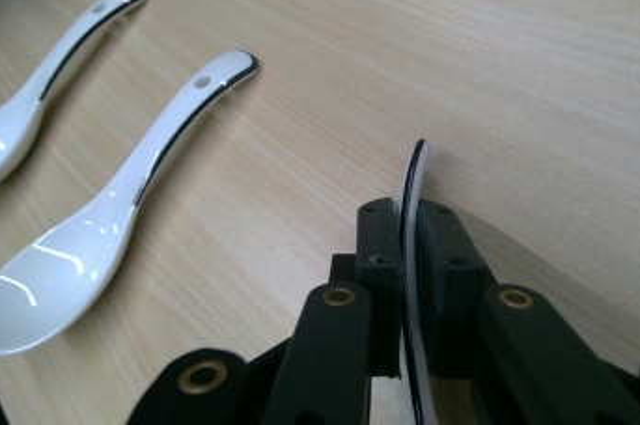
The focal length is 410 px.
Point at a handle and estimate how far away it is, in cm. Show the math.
Location: (228, 69)
Endpoints: (117, 195), (241, 53)
Size in pixels = √((241 - 117)² + (195 - 53)²) = 189 px
Actual size ≈ 6.9 cm
Distance = focal length · actual size / size in pixels = 410 · 6.9 / 189 = 15.0 cm
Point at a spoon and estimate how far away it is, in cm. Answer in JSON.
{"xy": [40, 293], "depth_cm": 14.0}
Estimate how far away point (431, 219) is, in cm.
8.6
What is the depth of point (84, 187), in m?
0.17
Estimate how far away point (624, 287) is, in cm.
9.3
